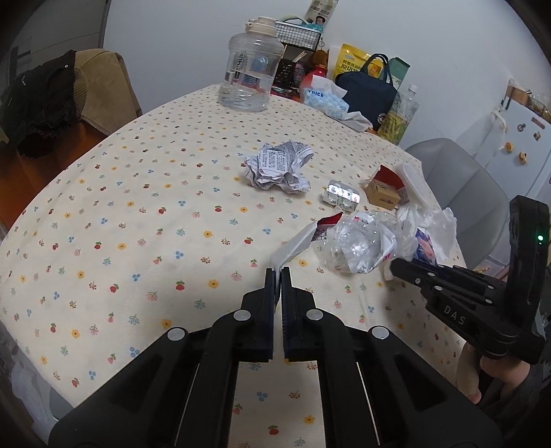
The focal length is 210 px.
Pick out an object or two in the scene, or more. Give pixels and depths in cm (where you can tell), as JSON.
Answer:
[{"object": "flowered tablecloth", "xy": [138, 224], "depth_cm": 16.4}, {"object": "navy bag", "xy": [368, 93], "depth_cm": 57.8}, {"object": "tissue box", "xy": [320, 98], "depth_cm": 53.3}, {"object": "big water jug", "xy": [251, 75]}, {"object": "foil blister pack", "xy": [340, 198], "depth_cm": 24.3}]

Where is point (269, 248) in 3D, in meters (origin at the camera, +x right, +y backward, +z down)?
(-0.005, -0.190, 0.025)

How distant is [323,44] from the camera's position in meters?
0.71

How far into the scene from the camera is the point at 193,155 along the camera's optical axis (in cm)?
25.5

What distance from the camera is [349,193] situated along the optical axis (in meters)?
0.24

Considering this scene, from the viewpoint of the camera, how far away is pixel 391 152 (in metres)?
0.53

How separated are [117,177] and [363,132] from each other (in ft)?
2.00

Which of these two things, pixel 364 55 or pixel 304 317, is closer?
pixel 304 317

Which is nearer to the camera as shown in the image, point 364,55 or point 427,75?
point 364,55

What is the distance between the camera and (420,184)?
0.854ft

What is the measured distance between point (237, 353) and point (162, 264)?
4.50 inches

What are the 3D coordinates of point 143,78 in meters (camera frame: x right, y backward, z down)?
(-0.831, -0.905, -0.895)

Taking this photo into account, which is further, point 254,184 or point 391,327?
point 254,184

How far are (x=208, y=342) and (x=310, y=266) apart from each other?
137 mm

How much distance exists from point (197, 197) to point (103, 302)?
13.7 centimetres

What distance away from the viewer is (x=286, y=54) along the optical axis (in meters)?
0.69

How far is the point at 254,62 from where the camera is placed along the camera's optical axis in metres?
0.34

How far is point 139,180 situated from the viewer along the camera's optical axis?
201mm
